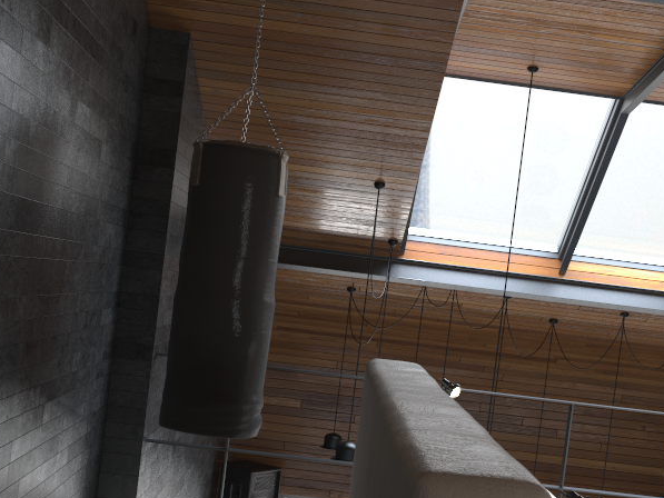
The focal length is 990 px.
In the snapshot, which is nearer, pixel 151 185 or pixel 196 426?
pixel 196 426

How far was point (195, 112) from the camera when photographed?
19.0 feet

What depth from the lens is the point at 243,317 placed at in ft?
13.9

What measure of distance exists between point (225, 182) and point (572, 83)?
314 cm

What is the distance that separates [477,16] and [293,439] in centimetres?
550

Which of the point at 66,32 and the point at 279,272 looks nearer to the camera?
the point at 66,32

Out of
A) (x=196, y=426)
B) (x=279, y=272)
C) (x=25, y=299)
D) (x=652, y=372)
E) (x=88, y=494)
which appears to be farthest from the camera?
(x=652, y=372)

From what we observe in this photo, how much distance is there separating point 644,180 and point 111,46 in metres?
4.31

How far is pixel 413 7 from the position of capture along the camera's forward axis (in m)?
4.93

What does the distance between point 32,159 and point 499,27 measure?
3177 millimetres

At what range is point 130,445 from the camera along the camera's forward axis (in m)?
5.28

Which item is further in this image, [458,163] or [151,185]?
[458,163]

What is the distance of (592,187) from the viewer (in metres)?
7.07

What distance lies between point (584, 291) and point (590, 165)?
113cm

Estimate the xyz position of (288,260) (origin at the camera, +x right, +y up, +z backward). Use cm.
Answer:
(-34, -9, -776)

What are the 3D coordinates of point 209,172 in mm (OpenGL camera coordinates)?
(-519, 322, -4257)

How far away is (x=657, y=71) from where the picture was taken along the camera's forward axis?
593cm

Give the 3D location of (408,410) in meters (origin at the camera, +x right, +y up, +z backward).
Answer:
(0.19, -0.39, -2.38)

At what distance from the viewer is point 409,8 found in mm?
4943

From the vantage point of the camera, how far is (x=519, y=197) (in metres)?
7.51

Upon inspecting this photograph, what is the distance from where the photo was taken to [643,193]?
7356 mm

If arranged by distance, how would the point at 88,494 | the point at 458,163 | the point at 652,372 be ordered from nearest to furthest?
the point at 88,494
the point at 458,163
the point at 652,372

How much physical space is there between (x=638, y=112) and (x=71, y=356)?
4.32 meters
